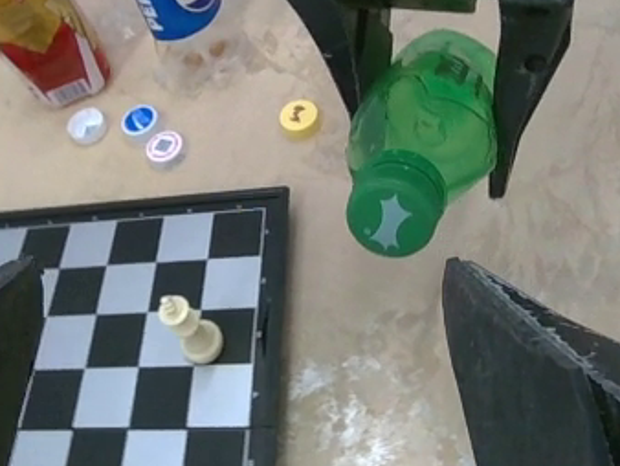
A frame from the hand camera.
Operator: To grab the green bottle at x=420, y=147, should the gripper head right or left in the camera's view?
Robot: Right
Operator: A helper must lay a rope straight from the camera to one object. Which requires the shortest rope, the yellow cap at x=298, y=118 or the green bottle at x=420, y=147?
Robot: The green bottle
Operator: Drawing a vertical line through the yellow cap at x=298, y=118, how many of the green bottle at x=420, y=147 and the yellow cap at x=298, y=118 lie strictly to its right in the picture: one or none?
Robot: One
